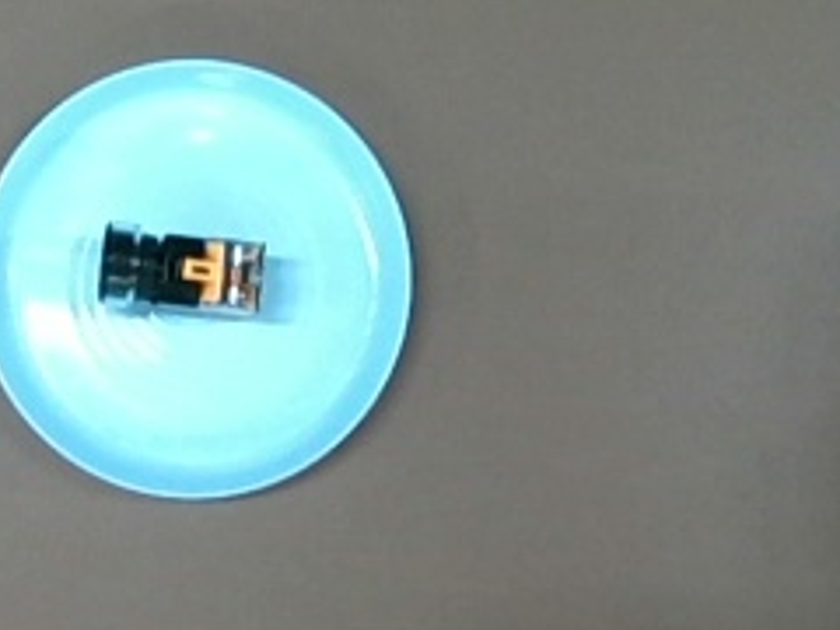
(1) How much is the width of the blue plate?
Solution: ~18.6 centimeters.
